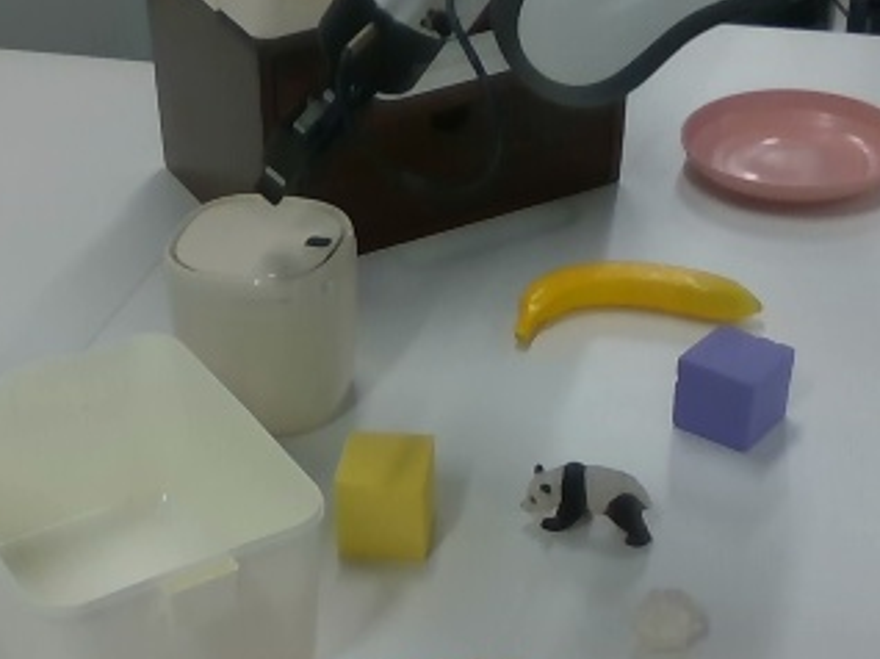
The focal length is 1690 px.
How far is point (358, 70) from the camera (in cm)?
105.7
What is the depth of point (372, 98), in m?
1.113
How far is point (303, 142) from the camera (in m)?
1.072
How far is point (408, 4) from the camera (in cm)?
101.2
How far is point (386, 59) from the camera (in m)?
1.048
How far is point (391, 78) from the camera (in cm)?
106.0
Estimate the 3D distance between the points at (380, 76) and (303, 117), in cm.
5.5
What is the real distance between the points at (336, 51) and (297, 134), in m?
0.057
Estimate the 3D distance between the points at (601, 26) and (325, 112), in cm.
23.6
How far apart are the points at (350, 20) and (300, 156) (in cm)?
9.2
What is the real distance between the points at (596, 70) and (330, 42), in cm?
21.4
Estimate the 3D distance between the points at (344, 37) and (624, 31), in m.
0.218
